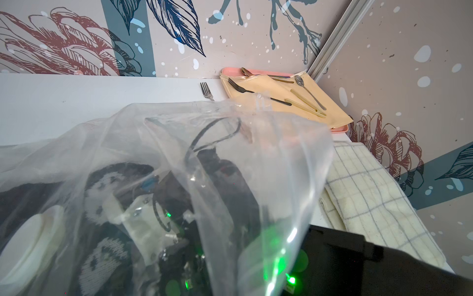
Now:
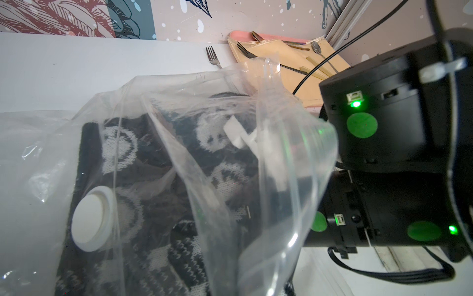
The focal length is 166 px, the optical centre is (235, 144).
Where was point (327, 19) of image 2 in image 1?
[308, 56]
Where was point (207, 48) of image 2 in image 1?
[201, 84]
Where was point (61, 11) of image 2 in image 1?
[72, 54]
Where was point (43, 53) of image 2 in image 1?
[53, 91]
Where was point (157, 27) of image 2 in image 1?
[157, 65]
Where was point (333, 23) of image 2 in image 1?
[313, 59]
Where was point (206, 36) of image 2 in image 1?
[201, 72]
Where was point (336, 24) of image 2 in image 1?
[316, 61]
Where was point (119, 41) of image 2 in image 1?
[121, 78]
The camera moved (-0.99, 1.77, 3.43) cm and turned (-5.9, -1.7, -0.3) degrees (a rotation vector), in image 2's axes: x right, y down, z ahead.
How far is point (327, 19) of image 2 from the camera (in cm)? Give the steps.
Match in image 1: (308, 56)
Lens distortion: small, but non-square pixels can throw off triangulation
Depth by eye ≈ 55.5 cm
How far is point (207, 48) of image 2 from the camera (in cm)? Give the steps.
Match in image 1: (201, 84)
Lens distortion: small, but non-square pixels can throw off triangulation
Depth by eye ≈ 42.3 cm
